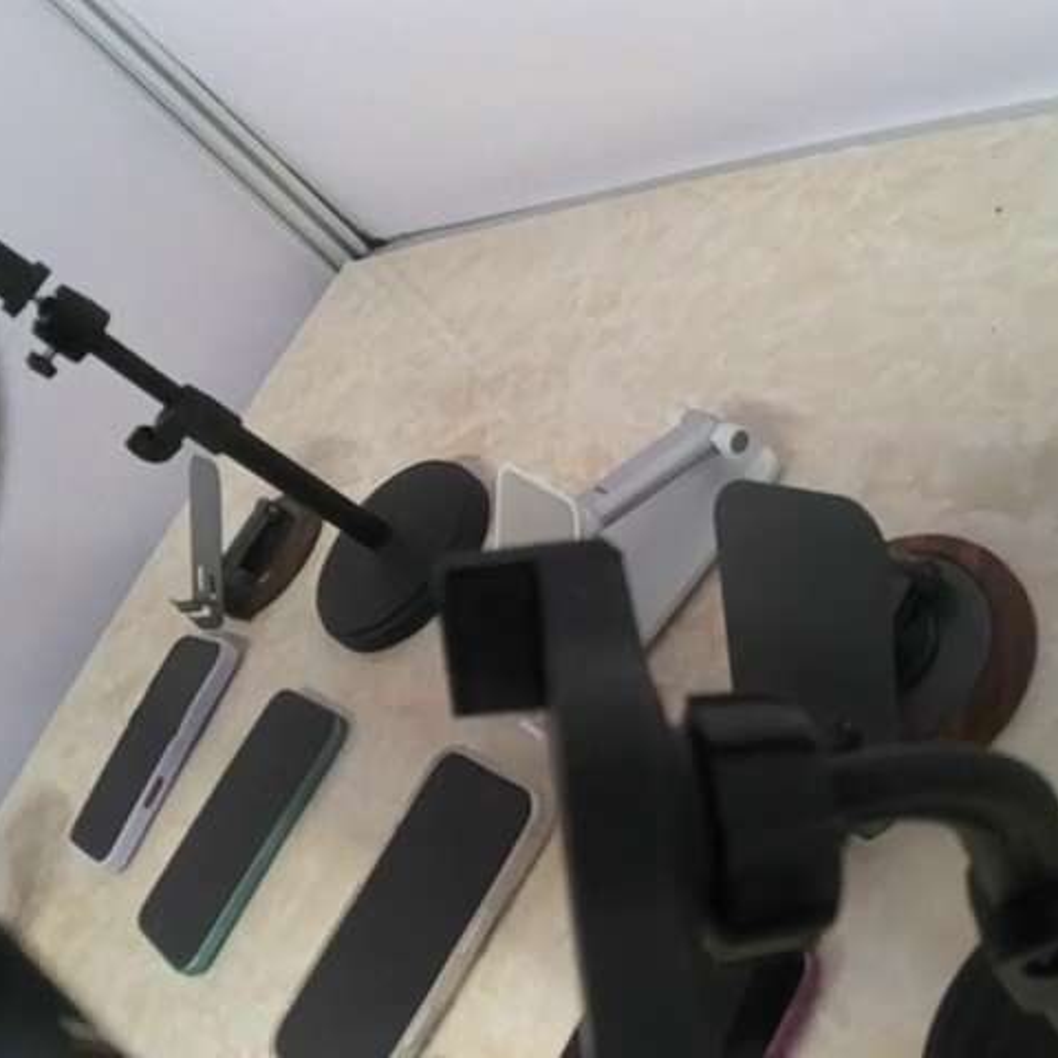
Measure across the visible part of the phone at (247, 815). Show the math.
Actual size ~ 14.6 cm
Edges: (163, 956), (316, 703)
Apparent size = sqrt((316 - 163)**2 + (956 - 703)**2) = 296 px
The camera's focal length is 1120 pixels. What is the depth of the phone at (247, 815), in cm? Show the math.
Distance from the camera = focal length * actual size / apparent size = 1120 * 14.6 / 296 = 55.2 cm
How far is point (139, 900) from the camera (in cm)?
56.7
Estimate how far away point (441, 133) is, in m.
0.772
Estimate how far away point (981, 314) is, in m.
0.428
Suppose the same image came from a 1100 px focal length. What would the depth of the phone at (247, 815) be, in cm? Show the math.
Distance from the camera = focal length * actual size / apparent size = 1100 * 14.6 / 296 = 54.3 cm
